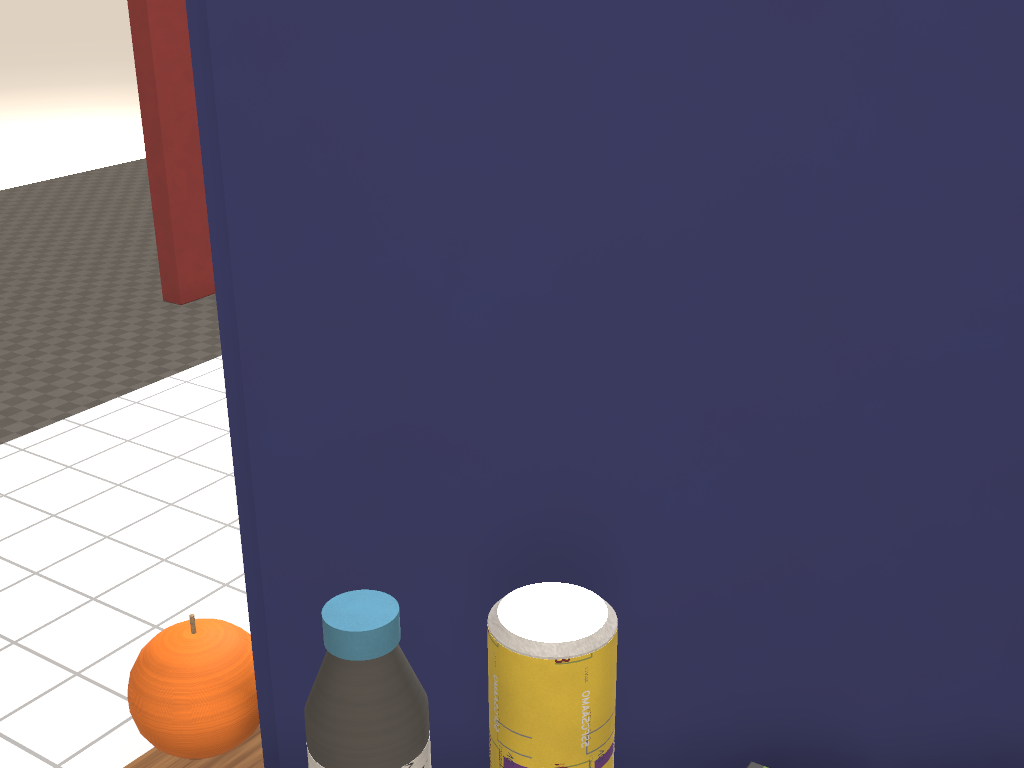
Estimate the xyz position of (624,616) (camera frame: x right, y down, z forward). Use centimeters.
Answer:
(5.2, 10.7, 56.6)

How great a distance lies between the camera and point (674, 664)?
57.5 centimetres

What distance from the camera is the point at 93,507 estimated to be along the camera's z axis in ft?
2.879

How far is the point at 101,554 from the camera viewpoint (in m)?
0.815

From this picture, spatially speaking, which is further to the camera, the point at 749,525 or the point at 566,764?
the point at 749,525

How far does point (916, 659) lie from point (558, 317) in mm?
237

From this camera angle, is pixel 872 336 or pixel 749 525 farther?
pixel 749 525

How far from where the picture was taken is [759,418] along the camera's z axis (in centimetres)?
52.8

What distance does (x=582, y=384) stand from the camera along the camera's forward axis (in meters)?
0.523

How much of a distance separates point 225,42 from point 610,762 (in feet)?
1.080

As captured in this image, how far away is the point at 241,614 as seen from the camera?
747mm

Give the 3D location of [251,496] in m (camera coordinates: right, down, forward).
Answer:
(-0.116, 0.050, 0.549)

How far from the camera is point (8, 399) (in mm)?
3120

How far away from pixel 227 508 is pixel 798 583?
18.06 inches

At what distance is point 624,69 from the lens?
47.4cm

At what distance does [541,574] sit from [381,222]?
6.93 inches

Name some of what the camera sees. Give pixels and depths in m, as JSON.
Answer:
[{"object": "bottle", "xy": [366, 690], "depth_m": 0.473}]
